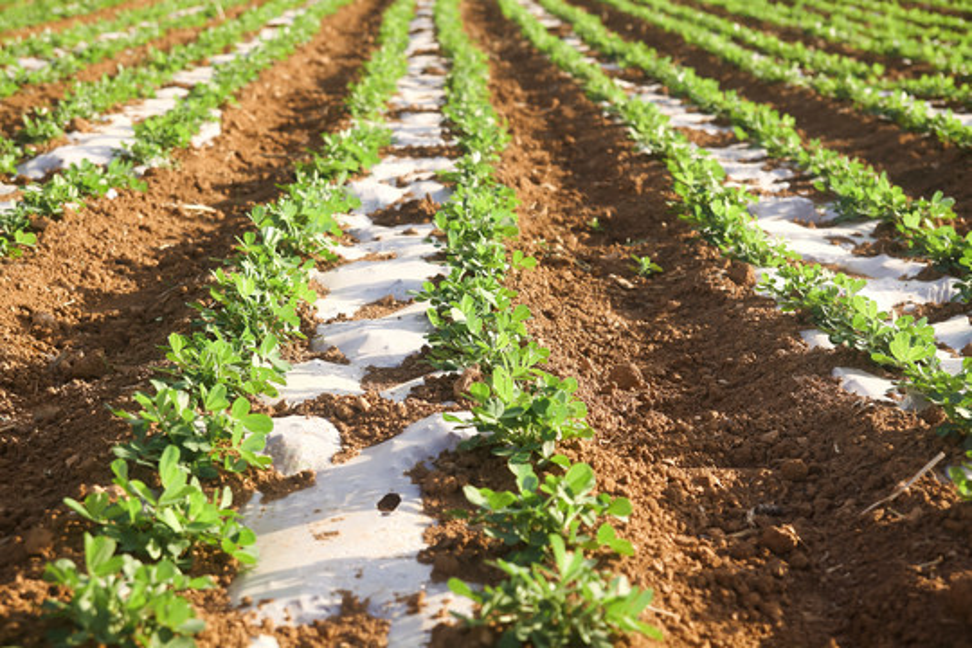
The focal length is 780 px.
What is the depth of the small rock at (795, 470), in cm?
327.5
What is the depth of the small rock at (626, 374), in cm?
408.6
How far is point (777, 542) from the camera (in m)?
2.887
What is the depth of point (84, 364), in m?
4.023
